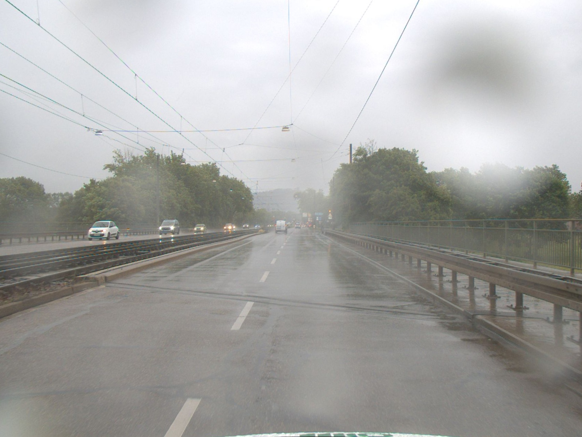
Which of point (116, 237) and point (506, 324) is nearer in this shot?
point (506, 324)

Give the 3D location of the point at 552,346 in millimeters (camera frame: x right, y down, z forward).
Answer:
(3017, 1411, 6666)

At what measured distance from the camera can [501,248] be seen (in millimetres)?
20018

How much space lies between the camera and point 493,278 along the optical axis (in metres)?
9.89

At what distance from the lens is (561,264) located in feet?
50.6

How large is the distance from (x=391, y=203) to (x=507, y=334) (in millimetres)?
61134

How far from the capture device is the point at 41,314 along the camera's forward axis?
965cm

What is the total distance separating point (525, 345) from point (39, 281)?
11.8 meters

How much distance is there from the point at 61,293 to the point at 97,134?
113 feet

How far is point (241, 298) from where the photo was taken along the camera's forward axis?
11.4 m

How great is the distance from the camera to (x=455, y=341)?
7.46 m

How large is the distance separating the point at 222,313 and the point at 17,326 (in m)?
3.03

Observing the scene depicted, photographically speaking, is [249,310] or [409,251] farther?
[409,251]

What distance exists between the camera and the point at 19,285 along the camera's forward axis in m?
13.8

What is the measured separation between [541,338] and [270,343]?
11.0 ft

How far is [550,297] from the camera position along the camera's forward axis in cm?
757

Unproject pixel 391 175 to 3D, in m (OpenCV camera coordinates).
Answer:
(12.44, -5.04, 72.34)

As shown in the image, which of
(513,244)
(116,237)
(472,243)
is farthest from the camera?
(116,237)

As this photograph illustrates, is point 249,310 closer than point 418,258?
Yes

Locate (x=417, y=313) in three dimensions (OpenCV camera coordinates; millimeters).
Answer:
(2138, 1521, 9865)

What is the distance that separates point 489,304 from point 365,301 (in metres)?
2.27

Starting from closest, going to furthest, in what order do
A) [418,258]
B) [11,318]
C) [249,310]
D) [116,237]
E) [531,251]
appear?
[11,318] < [249,310] < [418,258] < [531,251] < [116,237]

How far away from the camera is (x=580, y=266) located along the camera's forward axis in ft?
47.2
